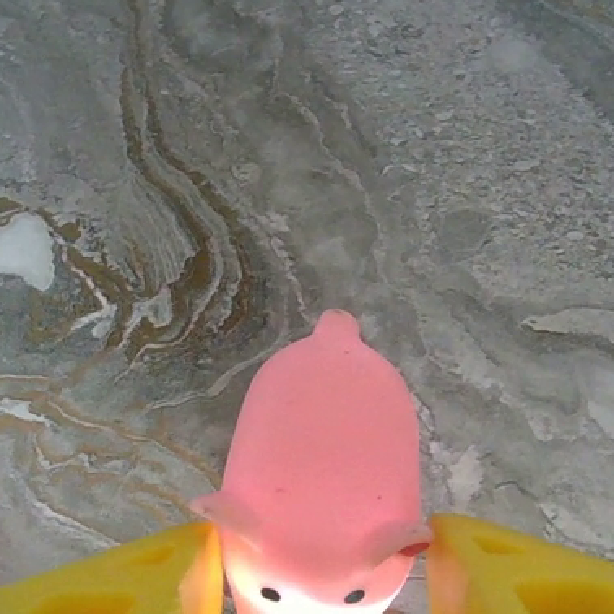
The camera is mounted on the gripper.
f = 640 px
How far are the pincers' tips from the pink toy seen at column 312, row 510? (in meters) Roughly 0.011 meters
